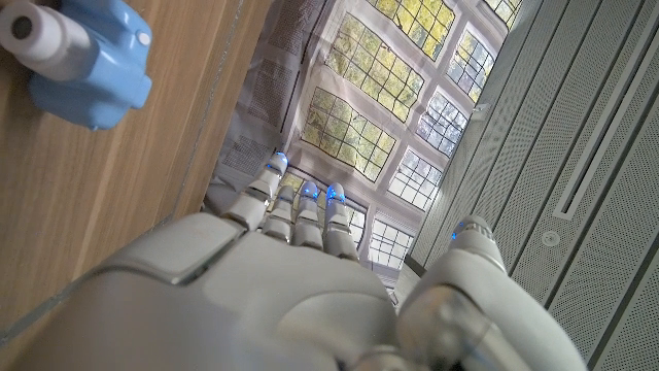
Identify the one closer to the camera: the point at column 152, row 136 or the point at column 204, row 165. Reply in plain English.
Measured from the camera, the closer of the point at column 152, row 136 and the point at column 204, row 165 is the point at column 152, row 136.
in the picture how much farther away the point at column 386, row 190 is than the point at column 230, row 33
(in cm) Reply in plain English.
The distance from the camera to the point at column 386, row 190 exceeds that to the point at column 230, row 33 by 41.8cm.
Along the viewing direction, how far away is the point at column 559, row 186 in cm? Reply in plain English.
The camera is separated from the point at column 559, row 186 by 119.2cm.
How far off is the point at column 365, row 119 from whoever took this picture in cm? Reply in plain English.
From where the picture was taken, the point at column 365, row 119 is about 77.9cm away.
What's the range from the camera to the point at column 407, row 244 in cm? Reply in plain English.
By my estimate, the point at column 407, row 244 is 98.9cm from the camera.
